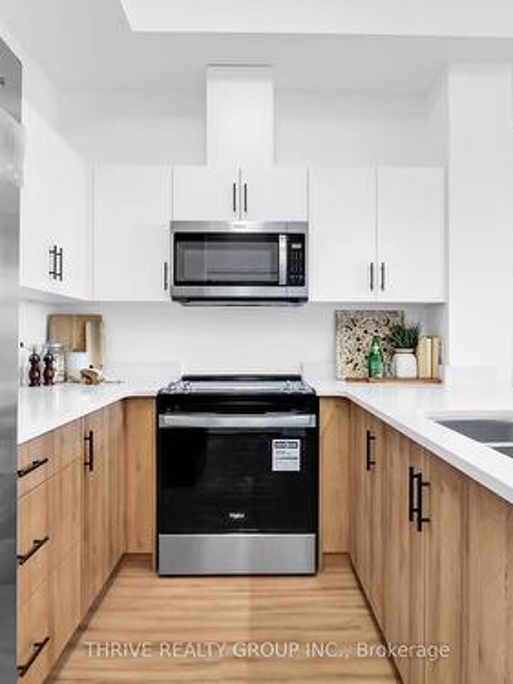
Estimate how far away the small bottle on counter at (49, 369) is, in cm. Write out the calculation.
Edge pixels: (49, 348), (48, 385)
True size ≈ 19.1 cm
Apparent size = sqrt((49 - 48)^2 + (385 - 348)^2) = 37 px
Focal length ≈ 560 px
Depth = focal length * true size / apparent size = 560 * 19.1 / 37 = 289.1 cm
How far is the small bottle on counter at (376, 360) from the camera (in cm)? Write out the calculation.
Edge pixels: (374, 336), (377, 379)
True size ≈ 25.4 cm
Apparent size = sqrt((377 - 374)^2 + (379 - 336)^2) = 43 px
Depth = focal length * true size / apparent size = 560 * 25.4 / 43 = 330.8 cm
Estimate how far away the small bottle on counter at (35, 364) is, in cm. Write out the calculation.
Edge pixels: (35, 348), (35, 386)
True size ≈ 19.6 cm
Apparent size = 386 - 348 = 38 px
Depth = focal length * true size / apparent size = 560 * 19.6 / 38 = 288.8 cm
